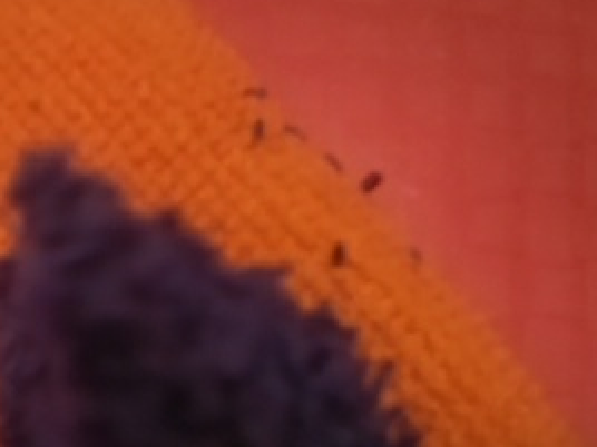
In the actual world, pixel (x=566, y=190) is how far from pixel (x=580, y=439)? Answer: 3.4 cm
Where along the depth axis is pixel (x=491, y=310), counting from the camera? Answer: 9.9 cm
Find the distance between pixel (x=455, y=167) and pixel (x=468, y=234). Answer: 0.9 cm
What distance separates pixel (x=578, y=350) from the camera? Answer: 10.0 cm
